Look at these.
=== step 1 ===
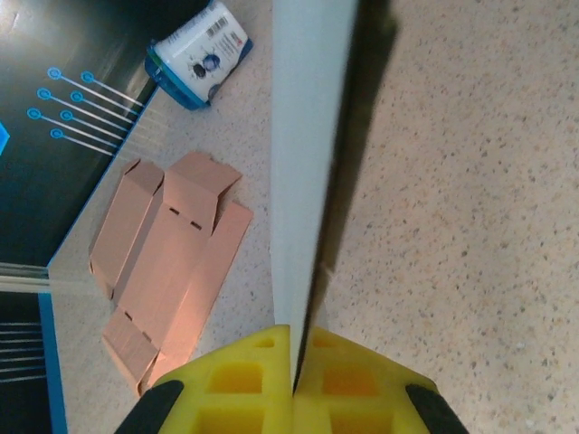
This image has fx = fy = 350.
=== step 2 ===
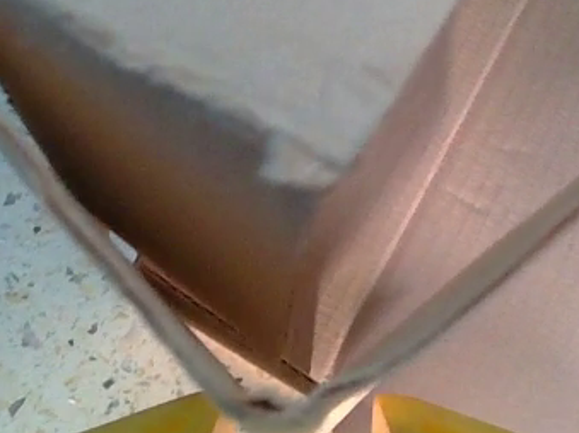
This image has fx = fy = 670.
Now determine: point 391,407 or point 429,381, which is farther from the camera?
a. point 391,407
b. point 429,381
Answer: b. point 429,381
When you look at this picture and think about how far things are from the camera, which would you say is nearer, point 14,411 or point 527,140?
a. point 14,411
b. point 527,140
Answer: a. point 14,411
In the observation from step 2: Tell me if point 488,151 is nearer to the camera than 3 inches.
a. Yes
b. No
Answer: b. No
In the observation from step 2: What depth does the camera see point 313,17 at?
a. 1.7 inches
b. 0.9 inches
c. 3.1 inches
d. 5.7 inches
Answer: a. 1.7 inches
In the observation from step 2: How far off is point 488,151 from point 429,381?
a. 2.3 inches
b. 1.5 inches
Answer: a. 2.3 inches
